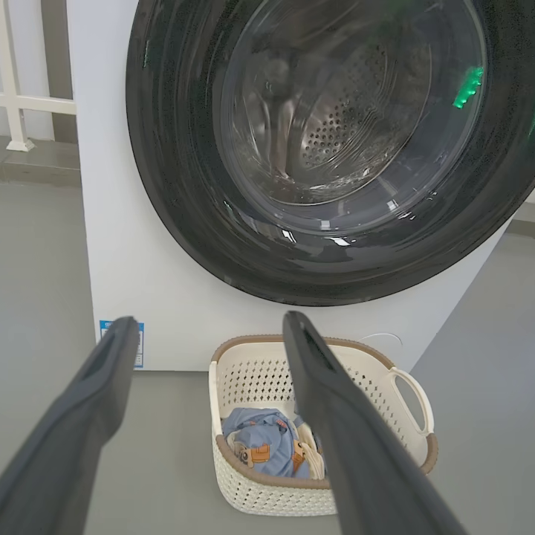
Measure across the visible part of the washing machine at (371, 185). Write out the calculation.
Real size ≈ 52.4 cm
Endpoints: (82, 185), (534, 185)
Size in the image = 534 - 82 = 452 px
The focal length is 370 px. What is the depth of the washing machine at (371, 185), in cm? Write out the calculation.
Depth = focal length * real size / size in the image = 370 * 52.4 / 452 = 42.9 cm
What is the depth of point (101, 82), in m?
0.362
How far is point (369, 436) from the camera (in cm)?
6.9
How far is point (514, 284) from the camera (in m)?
1.078
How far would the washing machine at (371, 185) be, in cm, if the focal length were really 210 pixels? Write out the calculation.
Depth = focal length * real size / size in the image = 210 * 52.4 / 452 = 24.3 cm
